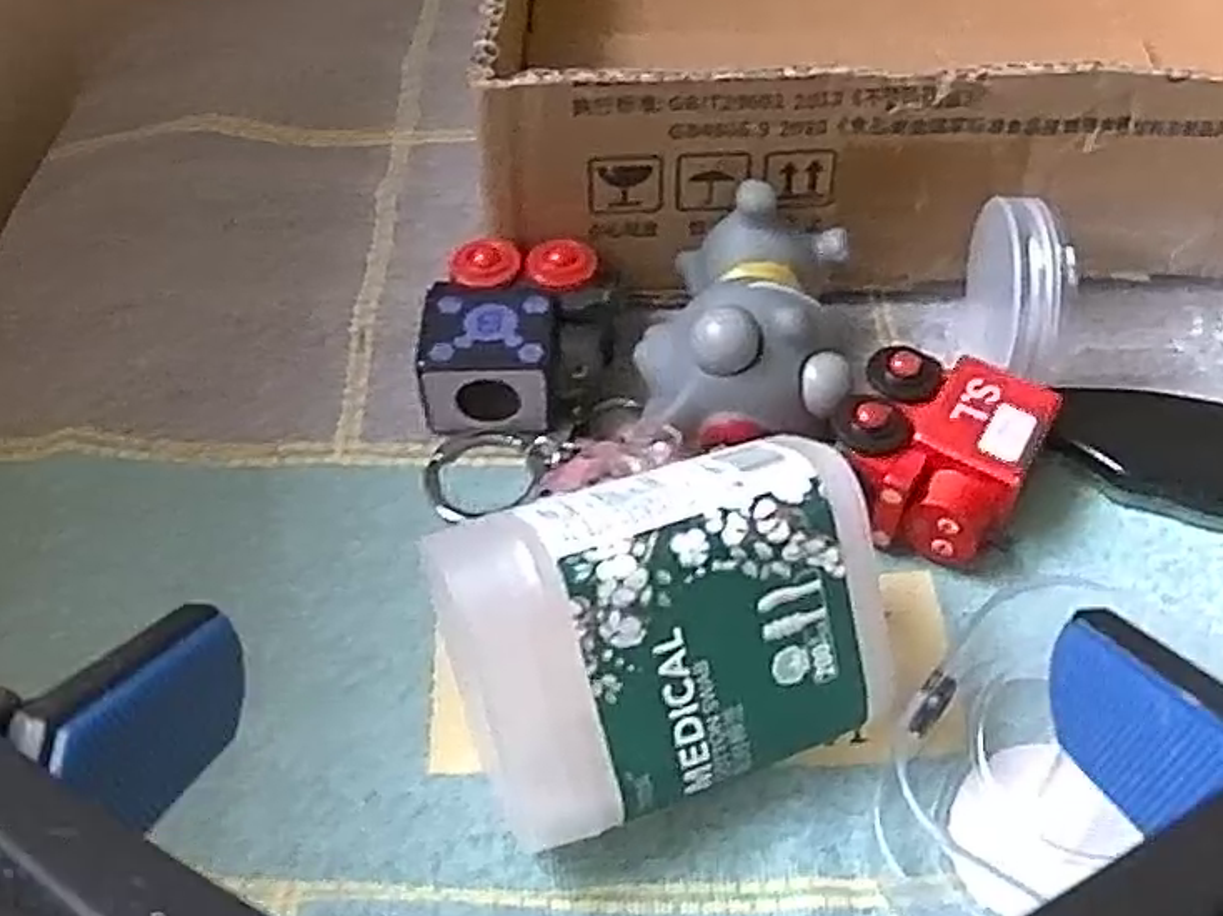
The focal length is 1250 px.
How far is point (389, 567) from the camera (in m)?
0.296
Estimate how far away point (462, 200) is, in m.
0.405
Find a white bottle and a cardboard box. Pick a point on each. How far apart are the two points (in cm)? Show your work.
White bottle: at (648, 637), depth: about 22.3 cm
Cardboard box: at (880, 14), depth: about 48.3 cm
Gap across the image: about 20.5 cm
Depth gap = 48.3 - 22.3 = 26.0 cm
Distance = sqrt(gap across the image^2 + depth gap^2) = sqrt(20.5^2 + 26.0^2) = 33.1 cm
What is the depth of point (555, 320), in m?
0.328
